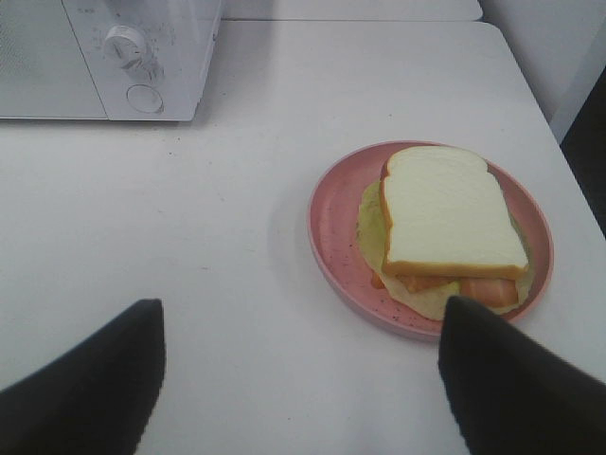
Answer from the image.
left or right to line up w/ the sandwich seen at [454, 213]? Right
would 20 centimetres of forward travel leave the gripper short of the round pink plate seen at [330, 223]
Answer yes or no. Yes
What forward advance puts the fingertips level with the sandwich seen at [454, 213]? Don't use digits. Twenty-five centimetres
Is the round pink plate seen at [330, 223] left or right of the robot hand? Right
